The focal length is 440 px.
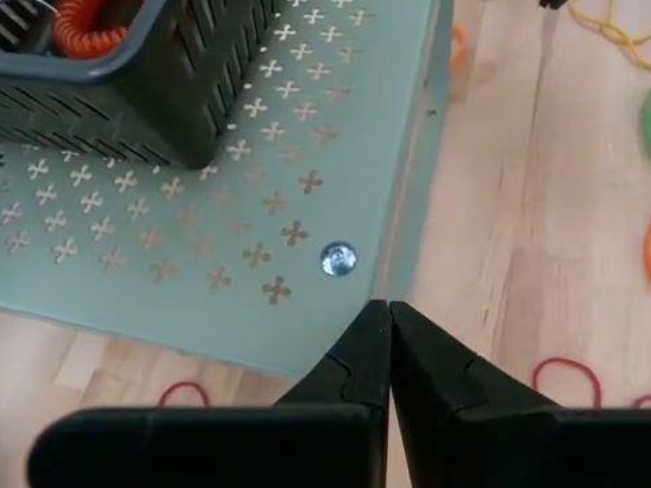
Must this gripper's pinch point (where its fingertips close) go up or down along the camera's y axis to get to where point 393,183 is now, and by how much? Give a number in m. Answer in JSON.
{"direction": "up", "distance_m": 0.037}

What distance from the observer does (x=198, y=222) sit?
125 millimetres

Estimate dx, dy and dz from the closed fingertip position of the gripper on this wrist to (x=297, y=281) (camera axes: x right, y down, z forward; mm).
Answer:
(-23, -11, 4)

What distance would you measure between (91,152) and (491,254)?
0.715 feet

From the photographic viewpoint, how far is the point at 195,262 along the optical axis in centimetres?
12.0

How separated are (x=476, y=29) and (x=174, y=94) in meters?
0.313

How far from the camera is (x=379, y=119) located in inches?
5.05

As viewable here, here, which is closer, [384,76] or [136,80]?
[136,80]

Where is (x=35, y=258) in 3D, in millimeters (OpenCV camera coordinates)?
(-83, 4, 129)

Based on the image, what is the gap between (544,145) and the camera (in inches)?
11.36

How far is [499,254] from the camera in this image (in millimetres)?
264

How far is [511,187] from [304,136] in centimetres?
19.7

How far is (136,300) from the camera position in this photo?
11.8 cm

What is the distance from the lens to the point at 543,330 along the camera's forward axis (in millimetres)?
241

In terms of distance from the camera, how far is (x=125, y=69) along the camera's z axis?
0.088 metres

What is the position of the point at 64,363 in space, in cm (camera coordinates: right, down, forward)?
(-16.5, 7.6, 28.5)

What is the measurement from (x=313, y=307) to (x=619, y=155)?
26.7cm

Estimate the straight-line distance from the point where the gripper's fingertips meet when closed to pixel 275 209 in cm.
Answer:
4.4

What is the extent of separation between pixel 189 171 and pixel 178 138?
1.9cm

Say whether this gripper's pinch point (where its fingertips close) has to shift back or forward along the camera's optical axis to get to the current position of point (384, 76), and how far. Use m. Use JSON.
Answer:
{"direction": "forward", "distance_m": 0.026}

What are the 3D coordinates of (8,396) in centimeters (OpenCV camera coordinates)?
(-19.8, 9.5, 28.2)

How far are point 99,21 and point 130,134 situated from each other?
8.4 cm

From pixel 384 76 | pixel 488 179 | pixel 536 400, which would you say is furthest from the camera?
pixel 488 179

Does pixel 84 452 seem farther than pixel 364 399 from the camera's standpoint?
No

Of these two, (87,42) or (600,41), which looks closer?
(87,42)

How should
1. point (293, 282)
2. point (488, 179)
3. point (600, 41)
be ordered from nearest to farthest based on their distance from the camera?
1. point (293, 282)
2. point (488, 179)
3. point (600, 41)

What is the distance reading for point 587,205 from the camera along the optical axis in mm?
266
